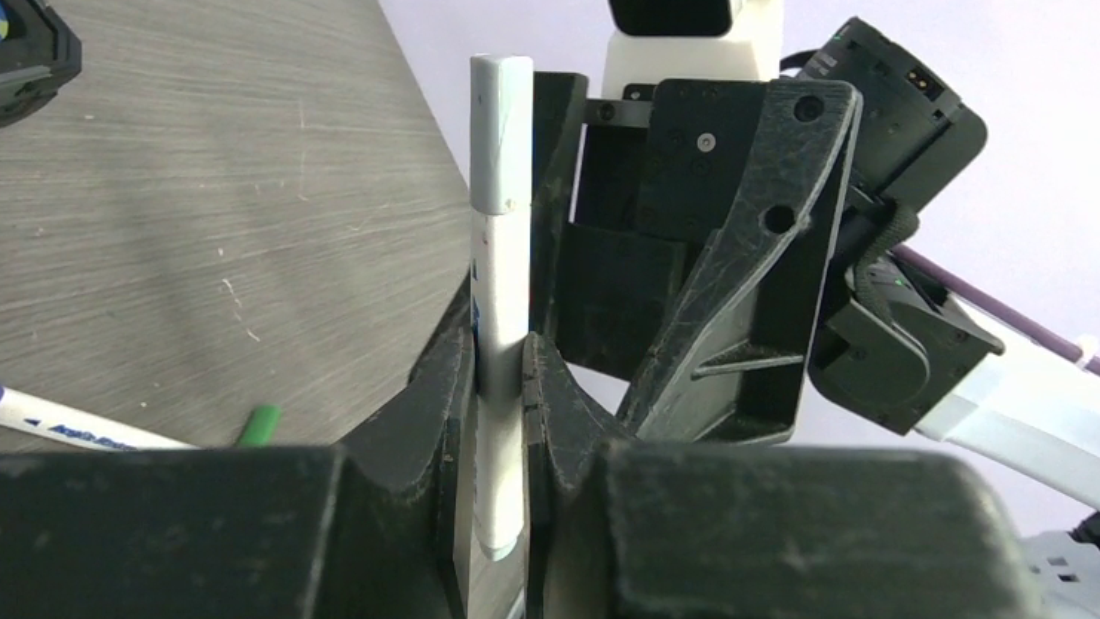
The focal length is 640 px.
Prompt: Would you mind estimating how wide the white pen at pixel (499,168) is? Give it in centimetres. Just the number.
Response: 1.2

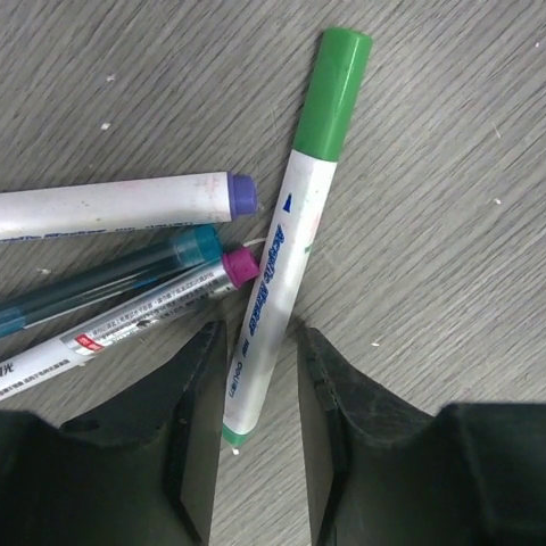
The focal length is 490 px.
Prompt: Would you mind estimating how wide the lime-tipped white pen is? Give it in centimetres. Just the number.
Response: 1.2

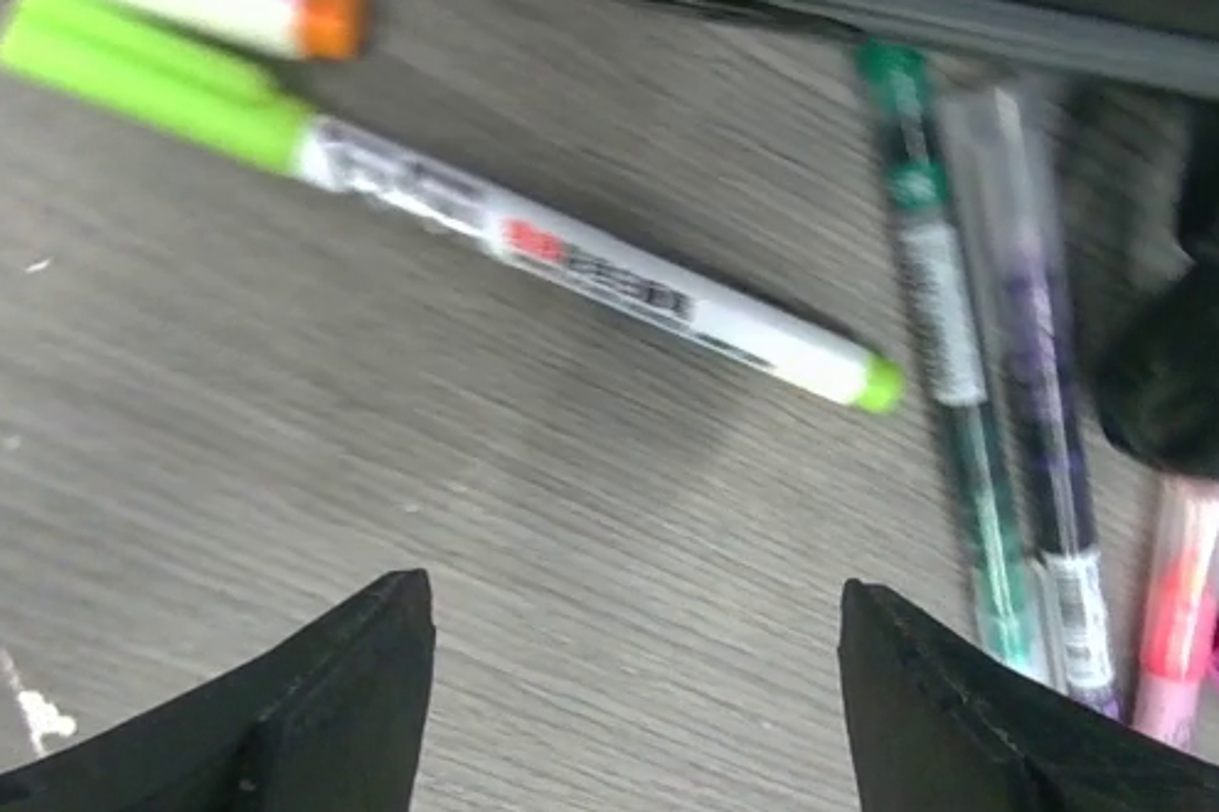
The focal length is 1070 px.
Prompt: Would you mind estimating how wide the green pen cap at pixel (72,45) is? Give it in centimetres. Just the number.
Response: 1.2

